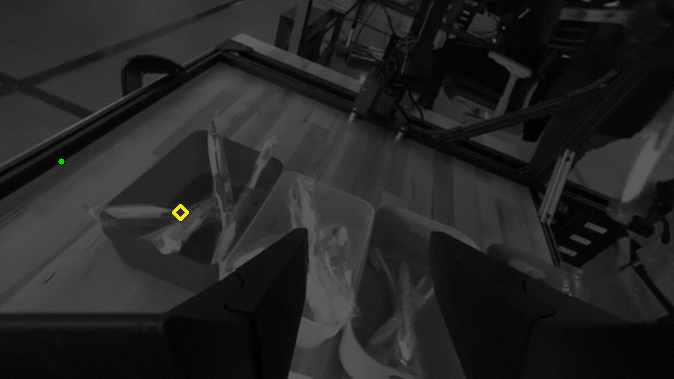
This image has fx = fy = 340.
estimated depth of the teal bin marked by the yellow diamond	14 inches
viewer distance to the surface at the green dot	17 inches
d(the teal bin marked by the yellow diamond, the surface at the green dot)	8 inches
